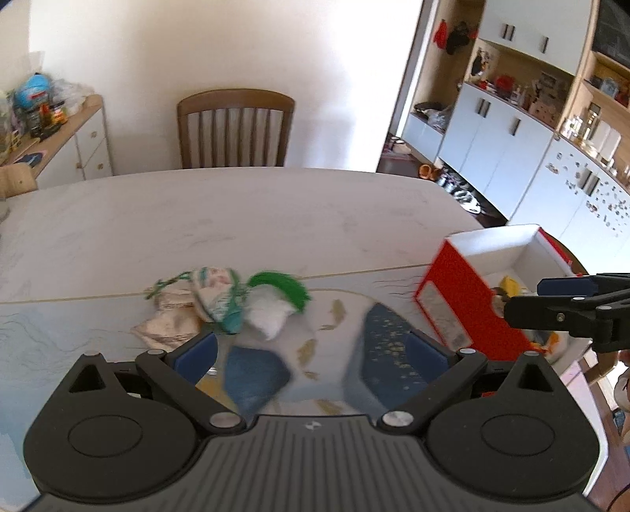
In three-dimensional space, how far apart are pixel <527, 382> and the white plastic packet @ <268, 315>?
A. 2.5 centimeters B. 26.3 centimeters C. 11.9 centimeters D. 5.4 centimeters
B.
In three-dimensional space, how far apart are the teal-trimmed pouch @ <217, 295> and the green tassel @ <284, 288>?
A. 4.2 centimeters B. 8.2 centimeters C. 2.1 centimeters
B.
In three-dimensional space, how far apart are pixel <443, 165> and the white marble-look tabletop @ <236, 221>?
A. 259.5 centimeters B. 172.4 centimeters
A.
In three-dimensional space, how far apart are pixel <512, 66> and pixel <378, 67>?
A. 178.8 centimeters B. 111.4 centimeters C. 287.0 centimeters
A.
